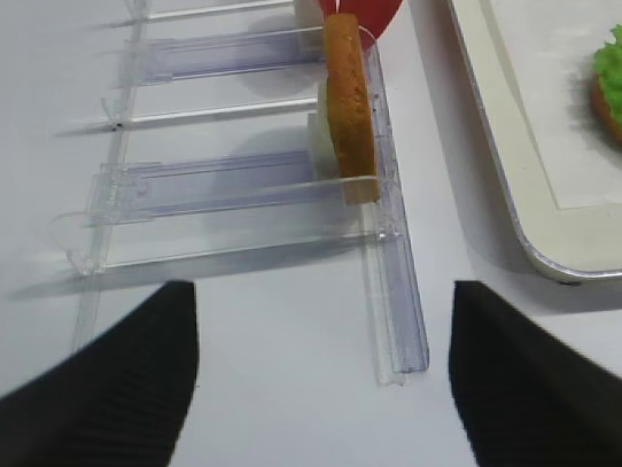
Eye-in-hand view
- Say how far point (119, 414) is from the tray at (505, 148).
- 29.5 cm
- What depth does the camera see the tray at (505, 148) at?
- 32.8 cm
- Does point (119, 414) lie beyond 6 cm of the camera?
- yes
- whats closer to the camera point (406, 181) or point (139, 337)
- point (139, 337)
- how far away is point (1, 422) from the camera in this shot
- 6.8 cm
